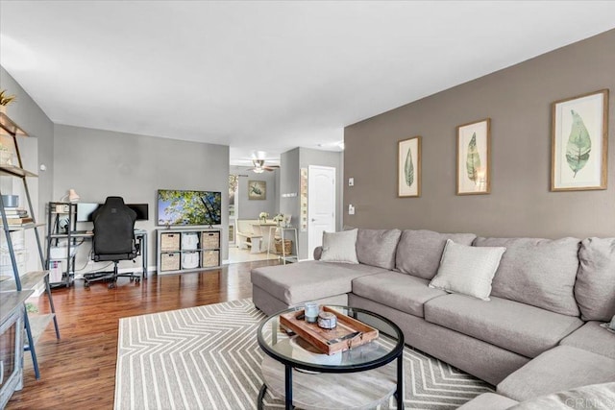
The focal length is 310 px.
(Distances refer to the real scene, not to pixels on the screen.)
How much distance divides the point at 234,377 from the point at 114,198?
3.53 metres

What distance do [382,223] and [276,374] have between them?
2.69m

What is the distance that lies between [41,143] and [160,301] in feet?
8.70

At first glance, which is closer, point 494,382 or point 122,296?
point 494,382

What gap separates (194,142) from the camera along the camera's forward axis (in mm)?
5836

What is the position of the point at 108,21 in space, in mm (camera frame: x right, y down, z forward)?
(-1358, -1250, 2080)

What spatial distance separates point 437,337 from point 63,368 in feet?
8.75

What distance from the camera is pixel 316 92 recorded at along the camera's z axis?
335cm

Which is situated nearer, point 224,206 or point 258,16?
point 258,16

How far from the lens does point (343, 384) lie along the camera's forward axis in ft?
5.36

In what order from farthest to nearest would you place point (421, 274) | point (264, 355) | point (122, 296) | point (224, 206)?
point (224, 206)
point (122, 296)
point (421, 274)
point (264, 355)

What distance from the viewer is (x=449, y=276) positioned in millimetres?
2453

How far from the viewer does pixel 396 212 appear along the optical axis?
386 centimetres

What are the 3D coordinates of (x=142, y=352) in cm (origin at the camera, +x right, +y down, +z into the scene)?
(-129, 115, 238)

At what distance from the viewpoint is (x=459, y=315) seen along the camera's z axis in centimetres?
202

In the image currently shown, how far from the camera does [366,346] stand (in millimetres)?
1683

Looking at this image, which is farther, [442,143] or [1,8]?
[442,143]

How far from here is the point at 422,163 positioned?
352cm

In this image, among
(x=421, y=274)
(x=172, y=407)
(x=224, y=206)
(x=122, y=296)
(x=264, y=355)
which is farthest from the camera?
(x=224, y=206)

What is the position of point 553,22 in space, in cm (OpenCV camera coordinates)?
(168, -125, 209)

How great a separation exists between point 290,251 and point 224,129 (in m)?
3.00

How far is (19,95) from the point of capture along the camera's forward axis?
3.18 metres

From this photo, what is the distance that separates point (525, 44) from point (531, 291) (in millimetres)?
1866
